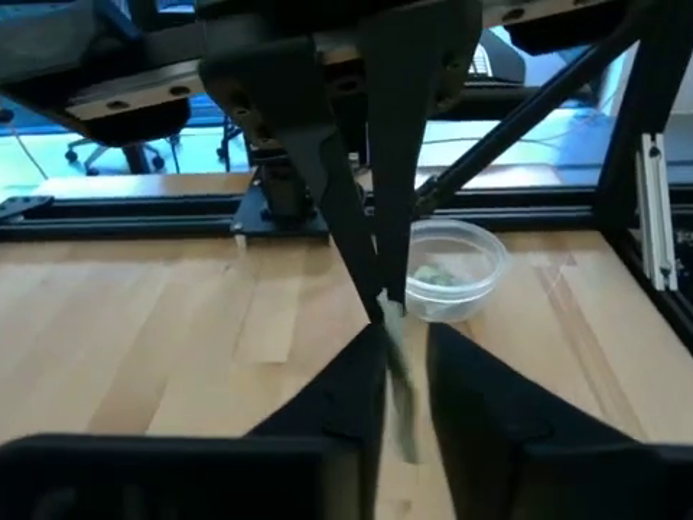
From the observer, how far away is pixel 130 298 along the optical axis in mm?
475

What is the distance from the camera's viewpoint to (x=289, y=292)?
47.3 centimetres

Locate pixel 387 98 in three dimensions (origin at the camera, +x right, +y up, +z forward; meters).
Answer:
(0.012, 0.046, 0.135)

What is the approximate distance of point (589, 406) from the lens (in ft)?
1.131

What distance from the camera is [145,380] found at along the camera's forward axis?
1.265 ft

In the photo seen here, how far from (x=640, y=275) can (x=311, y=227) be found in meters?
0.344

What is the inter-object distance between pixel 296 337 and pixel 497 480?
364 mm

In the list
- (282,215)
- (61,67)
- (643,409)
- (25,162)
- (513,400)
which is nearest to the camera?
(513,400)

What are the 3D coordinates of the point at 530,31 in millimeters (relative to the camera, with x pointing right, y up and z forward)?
(61, 76, 155)

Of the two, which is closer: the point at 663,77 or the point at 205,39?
the point at 205,39

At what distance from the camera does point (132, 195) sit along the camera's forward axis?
2.056 feet

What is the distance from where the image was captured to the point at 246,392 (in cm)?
37.1

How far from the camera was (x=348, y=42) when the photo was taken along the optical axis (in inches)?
5.38

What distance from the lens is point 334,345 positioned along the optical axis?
409 millimetres

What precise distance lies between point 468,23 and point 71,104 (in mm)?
120

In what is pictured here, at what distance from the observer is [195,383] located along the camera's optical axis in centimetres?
38.0

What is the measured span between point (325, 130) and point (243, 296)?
13.81 inches

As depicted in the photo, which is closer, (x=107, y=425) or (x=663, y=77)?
(x=107, y=425)

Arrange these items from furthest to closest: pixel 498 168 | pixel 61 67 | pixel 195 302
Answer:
pixel 498 168 > pixel 195 302 > pixel 61 67

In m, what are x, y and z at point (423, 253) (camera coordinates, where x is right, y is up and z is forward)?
(0.077, 0.006, 0.468)

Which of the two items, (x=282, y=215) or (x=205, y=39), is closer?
(x=205, y=39)

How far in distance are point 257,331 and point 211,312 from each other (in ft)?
0.185

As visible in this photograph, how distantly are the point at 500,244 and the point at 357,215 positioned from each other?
31.2cm
